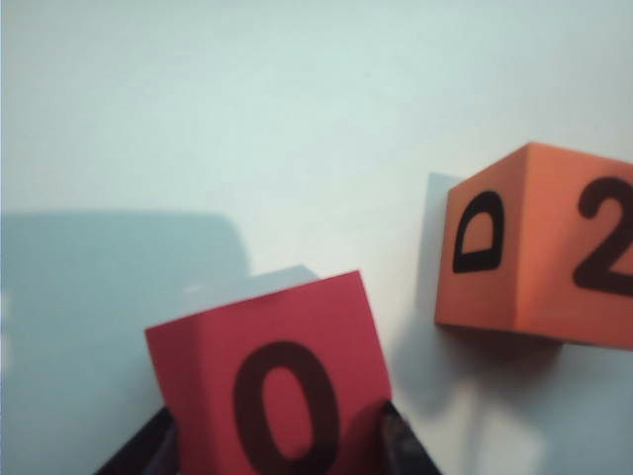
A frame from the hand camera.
Which direction, right or left, would a robot push the orange block located at 537,252 to get it to the red block located at 273,380?
Left

Toward the orange block located at 537,252 in the image: is the red block located at 273,380 moved up or down?
Up

